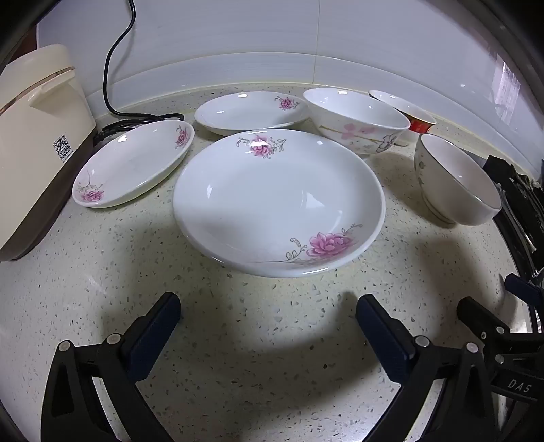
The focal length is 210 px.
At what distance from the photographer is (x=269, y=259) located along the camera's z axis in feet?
0.410

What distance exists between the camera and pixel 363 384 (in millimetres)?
80

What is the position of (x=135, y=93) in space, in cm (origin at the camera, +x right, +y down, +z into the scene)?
(-22.3, -23.4, 23.4)

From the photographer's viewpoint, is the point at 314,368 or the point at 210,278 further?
the point at 210,278

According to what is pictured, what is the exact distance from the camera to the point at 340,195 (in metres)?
0.160

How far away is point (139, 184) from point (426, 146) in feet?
0.862

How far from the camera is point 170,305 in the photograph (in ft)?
0.303

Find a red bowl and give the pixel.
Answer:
(408, 112)

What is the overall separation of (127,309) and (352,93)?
29.1cm

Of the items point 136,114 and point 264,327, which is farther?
point 136,114

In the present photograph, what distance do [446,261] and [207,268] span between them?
0.618 feet

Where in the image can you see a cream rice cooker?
(37,136)

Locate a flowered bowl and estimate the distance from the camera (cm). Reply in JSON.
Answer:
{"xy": [354, 119], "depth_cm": 12.5}

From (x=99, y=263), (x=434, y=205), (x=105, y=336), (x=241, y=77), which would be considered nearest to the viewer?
(x=105, y=336)

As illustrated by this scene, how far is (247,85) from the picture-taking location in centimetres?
25.8

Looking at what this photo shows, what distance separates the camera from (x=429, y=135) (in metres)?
0.149

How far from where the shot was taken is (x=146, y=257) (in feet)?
0.412

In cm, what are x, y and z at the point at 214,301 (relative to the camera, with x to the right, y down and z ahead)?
(-3.1, 3.9, 11.2)

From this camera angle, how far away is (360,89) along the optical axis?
26.2cm

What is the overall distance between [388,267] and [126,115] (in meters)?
0.414

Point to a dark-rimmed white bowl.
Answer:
(456, 180)

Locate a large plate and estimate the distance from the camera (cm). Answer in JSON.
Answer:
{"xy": [272, 204], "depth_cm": 15.3}
